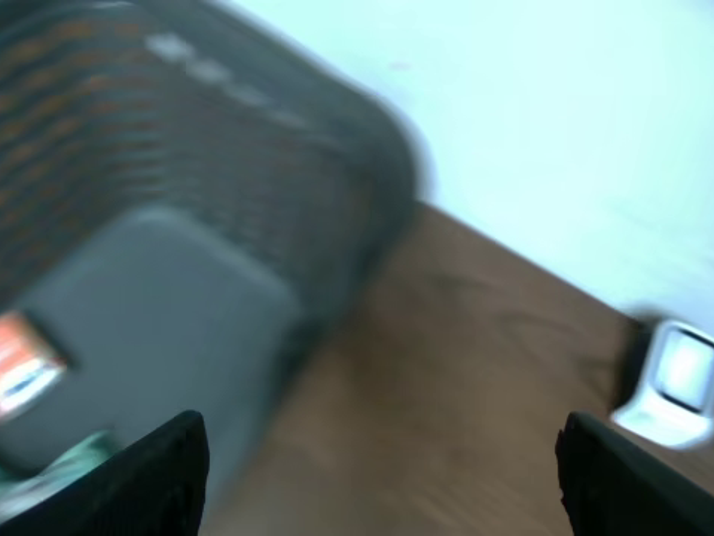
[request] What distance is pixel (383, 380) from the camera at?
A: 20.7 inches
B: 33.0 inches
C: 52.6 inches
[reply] A
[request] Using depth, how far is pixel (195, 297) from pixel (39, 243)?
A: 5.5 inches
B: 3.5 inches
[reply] A
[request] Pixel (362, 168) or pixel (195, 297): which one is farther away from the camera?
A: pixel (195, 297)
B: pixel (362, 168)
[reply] A
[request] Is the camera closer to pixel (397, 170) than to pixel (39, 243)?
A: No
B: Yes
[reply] B
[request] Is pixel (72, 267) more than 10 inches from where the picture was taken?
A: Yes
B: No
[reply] A
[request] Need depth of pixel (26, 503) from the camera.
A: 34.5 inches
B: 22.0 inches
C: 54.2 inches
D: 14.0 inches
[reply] D
